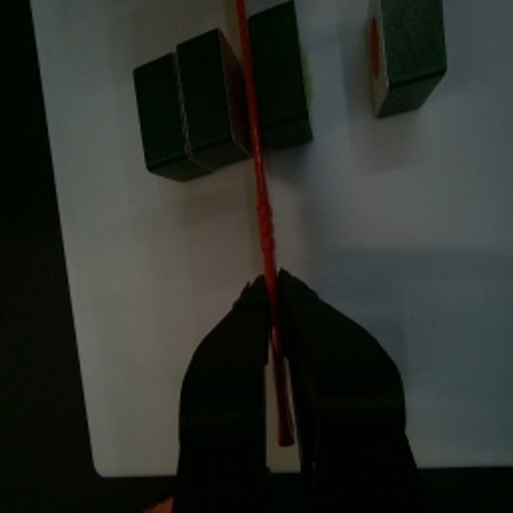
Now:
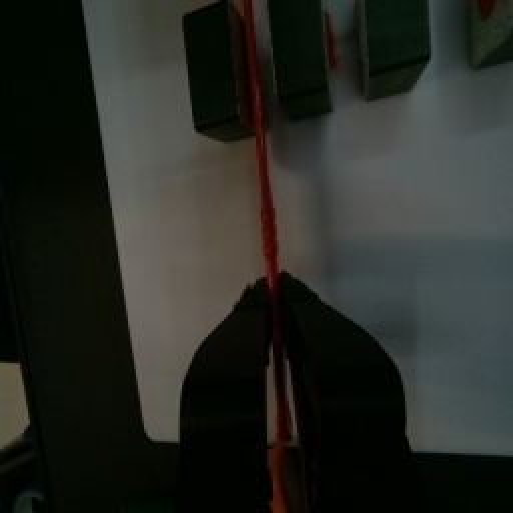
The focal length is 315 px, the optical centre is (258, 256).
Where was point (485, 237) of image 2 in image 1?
[380, 248]
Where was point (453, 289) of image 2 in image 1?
[357, 297]
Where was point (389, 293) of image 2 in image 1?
hidden
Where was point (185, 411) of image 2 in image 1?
on the gripper
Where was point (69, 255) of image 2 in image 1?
[5, 288]
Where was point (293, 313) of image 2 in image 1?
on the gripper
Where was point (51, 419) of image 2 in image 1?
out of view
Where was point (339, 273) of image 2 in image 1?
hidden
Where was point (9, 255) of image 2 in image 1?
out of view
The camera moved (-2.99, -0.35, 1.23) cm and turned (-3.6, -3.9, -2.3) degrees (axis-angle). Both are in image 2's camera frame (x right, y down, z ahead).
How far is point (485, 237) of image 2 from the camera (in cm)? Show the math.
Same point in image 1: (380, 248)
Lens distortion: small
With the camera's turn undone = (380, 248) rotated by (3.6, 3.9, 2.3) degrees = (406, 233)
Parallax in x = 406 - 485 = -79 px
Pixels from centre = 406 - 258 = 148 px
Depth = (focal length × move right - pixels from centre × move ahead) / parallax = (315 × (-2.99) - 148 × 1.23) / (-79) = (-941.85 - 182.04) / (-79) = -1123.89 / (-79) = 14.2 cm
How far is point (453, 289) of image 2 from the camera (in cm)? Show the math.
Same point in image 1: (357, 297)
Lens distortion: small, but non-square pixels can throw off triangulation
Depth ≈ 14.3 cm
